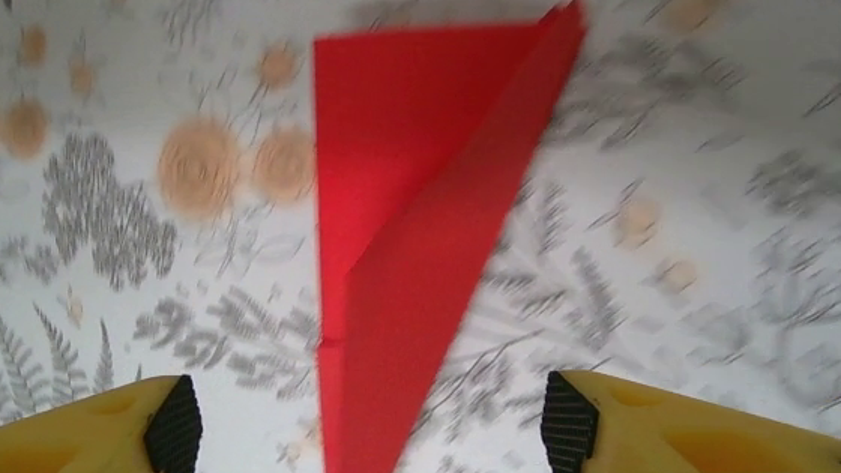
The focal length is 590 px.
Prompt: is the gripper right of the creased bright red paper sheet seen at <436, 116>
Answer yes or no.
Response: no

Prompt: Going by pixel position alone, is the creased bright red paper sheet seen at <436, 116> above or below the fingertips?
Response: above

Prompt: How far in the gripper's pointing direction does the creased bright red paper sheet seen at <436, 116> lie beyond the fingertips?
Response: 110 millimeters

